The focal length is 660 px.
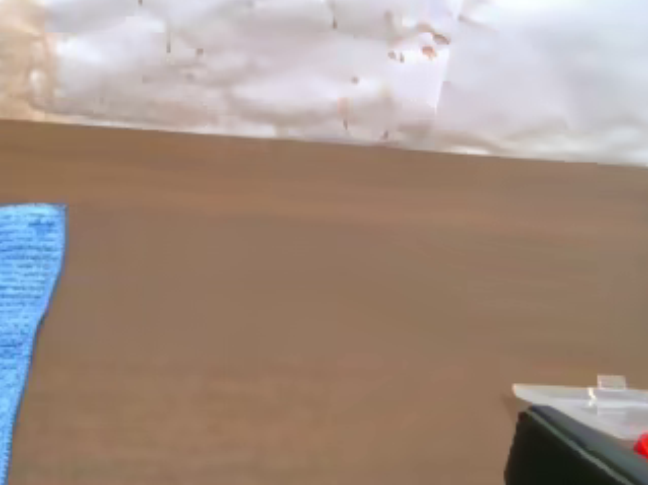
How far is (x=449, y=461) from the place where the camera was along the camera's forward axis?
33.6cm

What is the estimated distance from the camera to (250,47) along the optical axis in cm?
57.8

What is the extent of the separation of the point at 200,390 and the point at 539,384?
0.190 m

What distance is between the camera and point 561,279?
50.2cm

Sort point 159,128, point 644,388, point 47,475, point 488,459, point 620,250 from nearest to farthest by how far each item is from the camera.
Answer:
1. point 47,475
2. point 488,459
3. point 644,388
4. point 620,250
5. point 159,128

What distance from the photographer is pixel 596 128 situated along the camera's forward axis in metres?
0.697

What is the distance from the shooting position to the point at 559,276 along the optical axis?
504mm

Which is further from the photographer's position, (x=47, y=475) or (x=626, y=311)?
(x=626, y=311)

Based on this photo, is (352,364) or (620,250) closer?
(352,364)

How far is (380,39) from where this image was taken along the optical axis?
1.974ft

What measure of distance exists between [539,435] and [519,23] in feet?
1.946

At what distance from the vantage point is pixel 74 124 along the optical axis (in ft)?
1.854

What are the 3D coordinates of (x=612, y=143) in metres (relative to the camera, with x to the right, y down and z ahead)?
(0.277, -0.100, 0.709)

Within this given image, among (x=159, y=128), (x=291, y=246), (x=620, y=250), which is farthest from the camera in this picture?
(x=159, y=128)

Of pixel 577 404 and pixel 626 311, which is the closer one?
pixel 577 404

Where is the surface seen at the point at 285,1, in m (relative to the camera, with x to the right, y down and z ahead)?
(-0.034, -0.210, 0.565)

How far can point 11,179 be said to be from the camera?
18.32 inches

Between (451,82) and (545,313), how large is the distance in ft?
0.865

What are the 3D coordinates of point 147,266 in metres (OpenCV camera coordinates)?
(-0.114, 0.016, 0.412)

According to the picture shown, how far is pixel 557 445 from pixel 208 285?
33.6 cm

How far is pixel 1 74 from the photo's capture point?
53.7 centimetres

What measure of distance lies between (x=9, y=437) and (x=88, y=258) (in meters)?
0.148

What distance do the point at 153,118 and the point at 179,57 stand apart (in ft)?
0.204
